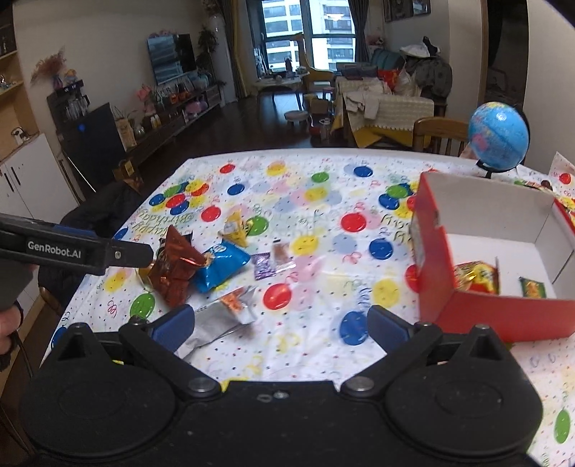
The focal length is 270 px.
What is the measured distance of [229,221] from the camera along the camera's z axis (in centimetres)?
42.6

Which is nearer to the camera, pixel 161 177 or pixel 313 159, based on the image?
pixel 313 159

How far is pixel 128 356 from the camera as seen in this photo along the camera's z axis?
0.08 m

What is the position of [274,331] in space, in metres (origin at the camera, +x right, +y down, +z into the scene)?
(-0.010, 0.103, 0.311)

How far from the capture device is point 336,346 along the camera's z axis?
0.29 metres

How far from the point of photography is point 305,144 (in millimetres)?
2451

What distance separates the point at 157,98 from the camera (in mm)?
2712

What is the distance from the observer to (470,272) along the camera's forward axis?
25.3cm

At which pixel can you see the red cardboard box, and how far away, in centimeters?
(503, 251), 34.1 centimeters

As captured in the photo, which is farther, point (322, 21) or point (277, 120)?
point (322, 21)

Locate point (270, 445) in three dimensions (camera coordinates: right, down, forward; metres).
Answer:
(-0.002, 0.037, 0.039)

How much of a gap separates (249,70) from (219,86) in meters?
0.68

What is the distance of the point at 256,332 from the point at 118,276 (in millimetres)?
278

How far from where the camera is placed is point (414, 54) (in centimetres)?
150.6

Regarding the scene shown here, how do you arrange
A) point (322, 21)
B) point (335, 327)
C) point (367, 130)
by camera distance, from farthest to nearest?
point (322, 21) > point (367, 130) > point (335, 327)

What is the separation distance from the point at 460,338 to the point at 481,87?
239.1cm

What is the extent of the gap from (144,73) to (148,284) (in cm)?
339.2

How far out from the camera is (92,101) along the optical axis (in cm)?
187.4
